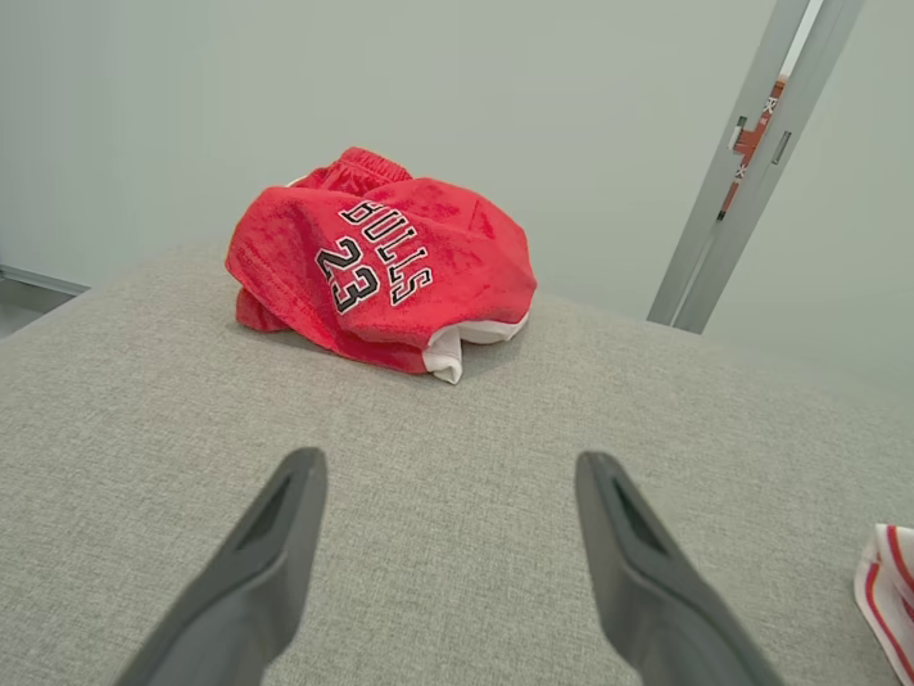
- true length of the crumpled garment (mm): 172
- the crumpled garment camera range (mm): 346
